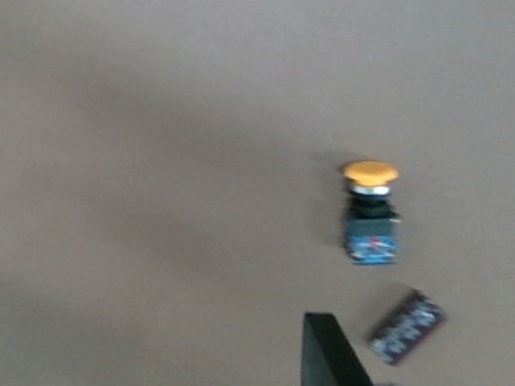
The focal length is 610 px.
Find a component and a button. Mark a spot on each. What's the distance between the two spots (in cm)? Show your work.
Component: at (403, 325), depth ≈ 51.0 cm
Button: at (372, 215), depth ≈ 49.4 cm
Offset in the image plane ≈ 10.0 cm
Depth offset = 51.0 - 49.4 = 1.6 cm
Straight-line distance = sqrt(offset in the image plane^2 + depth offset^2) = sqrt(10.0^2 + 1.6^2) = 10.1 cm
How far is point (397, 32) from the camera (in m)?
0.49
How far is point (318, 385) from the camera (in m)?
0.13
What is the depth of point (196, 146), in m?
0.52
